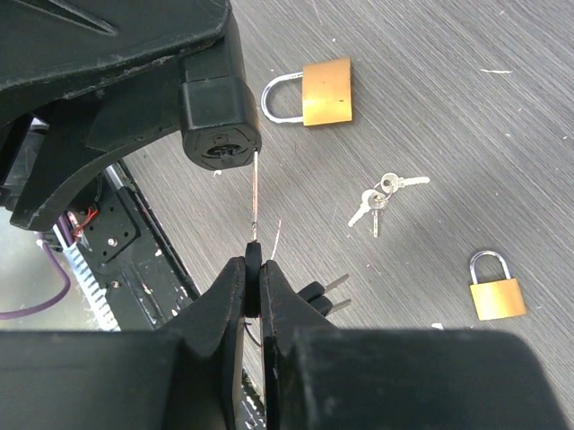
<question>depth from camera for the point at (355, 182)</question>
<answer>39.8cm from the camera.</answer>
<question>Depth estimate for the point at (379, 277), please.</question>
<answer>I'd say 38.3cm.</answer>
<question>I want the depth gap: how far behind the point at (22, 105) is the point at (506, 169)?</question>
<answer>I'd say 24.6cm.</answer>
<question>Less than 18cm from the camera: is that where the point at (239, 104) is?</question>
<answer>Yes</answer>
